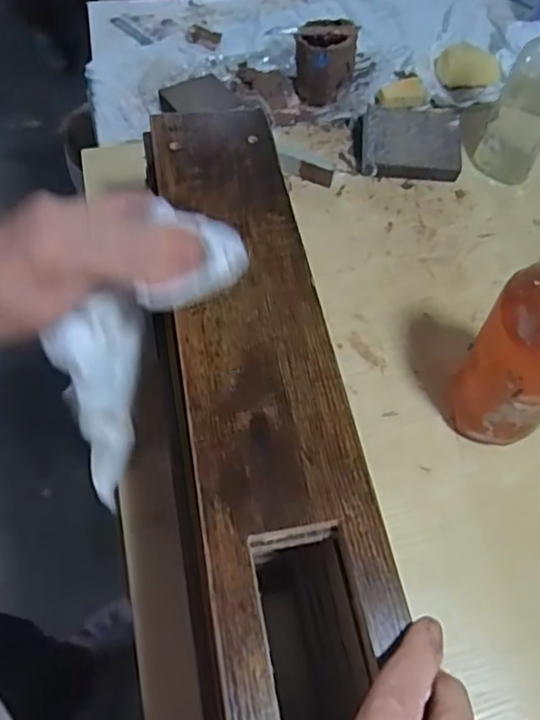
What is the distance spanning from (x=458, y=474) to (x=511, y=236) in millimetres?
250

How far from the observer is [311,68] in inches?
25.23

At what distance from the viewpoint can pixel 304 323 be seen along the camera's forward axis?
0.363m

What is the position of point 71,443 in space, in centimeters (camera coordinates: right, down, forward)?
(-41.6, 17.1, 134.0)

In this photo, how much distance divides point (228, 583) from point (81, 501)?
3.523 feet

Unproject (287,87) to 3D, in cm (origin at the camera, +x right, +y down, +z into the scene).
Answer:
(2.0, -31.5, 69.2)

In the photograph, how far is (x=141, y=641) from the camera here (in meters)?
0.425

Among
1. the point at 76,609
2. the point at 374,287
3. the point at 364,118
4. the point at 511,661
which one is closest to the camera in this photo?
the point at 511,661

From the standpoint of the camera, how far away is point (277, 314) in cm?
36.5

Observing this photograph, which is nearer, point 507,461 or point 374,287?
point 507,461

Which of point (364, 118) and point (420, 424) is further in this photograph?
point (364, 118)

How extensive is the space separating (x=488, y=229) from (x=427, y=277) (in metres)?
0.090

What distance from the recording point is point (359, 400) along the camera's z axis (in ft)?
1.659

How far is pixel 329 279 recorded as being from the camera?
1.826 feet

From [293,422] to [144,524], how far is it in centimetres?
17.1

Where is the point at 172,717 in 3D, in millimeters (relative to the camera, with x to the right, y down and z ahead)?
(-58, 210, 397)

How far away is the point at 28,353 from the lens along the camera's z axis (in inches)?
54.97

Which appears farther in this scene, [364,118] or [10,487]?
[10,487]

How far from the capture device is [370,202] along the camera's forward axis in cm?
60.8

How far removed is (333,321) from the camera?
1.768 ft

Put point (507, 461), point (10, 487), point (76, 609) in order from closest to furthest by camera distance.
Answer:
1. point (507, 461)
2. point (76, 609)
3. point (10, 487)

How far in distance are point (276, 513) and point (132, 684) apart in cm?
91.2

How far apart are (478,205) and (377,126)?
12.9cm
